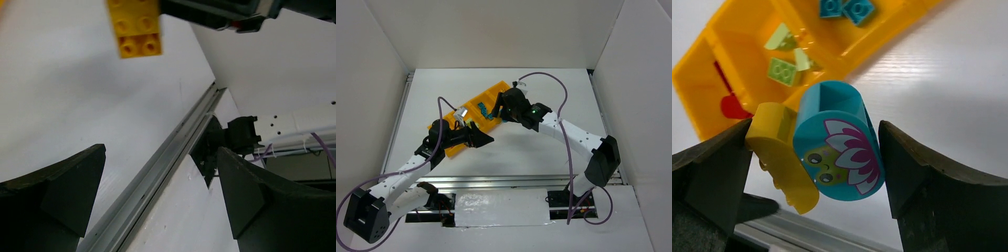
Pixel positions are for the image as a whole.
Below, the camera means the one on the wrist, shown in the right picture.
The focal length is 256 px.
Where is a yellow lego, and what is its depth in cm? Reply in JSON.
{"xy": [778, 155], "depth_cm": 12.8}
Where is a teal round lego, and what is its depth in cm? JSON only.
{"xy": [836, 141], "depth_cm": 11.7}
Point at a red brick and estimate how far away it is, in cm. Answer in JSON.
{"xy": [733, 106], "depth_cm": 41.1}
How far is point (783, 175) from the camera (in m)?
0.135
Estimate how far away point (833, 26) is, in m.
0.352
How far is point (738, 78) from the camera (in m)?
0.345
